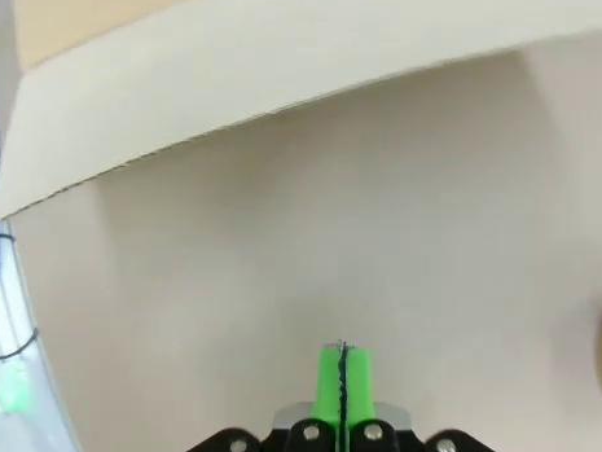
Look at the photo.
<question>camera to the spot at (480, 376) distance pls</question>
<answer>33.1 cm</answer>
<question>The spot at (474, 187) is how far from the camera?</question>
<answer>34.3 cm</answer>
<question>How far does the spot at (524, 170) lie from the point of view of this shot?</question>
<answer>34.5 cm</answer>
